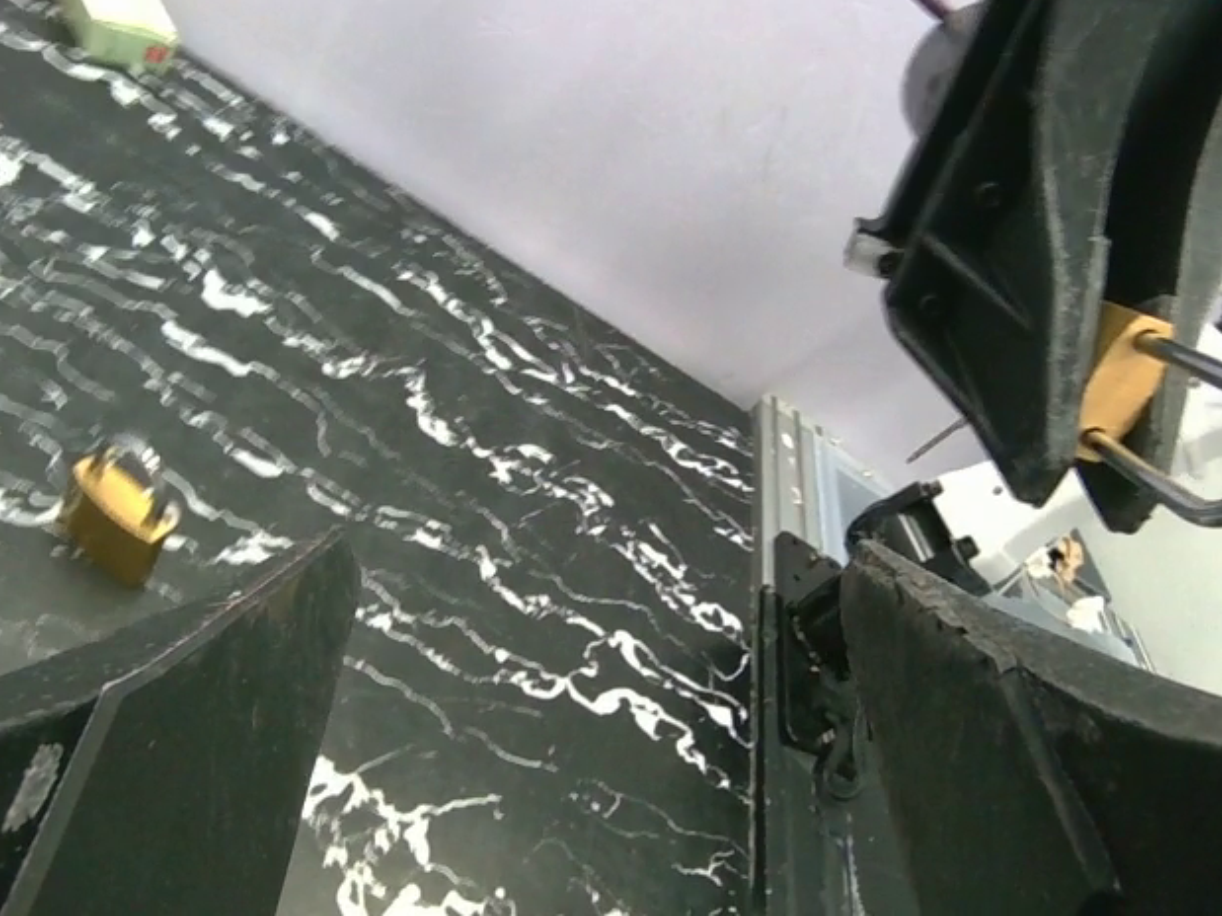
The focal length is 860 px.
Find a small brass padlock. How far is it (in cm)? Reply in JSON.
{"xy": [117, 510], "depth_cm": 35.6}
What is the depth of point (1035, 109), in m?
0.177
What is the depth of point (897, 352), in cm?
80.3
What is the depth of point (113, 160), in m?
0.546
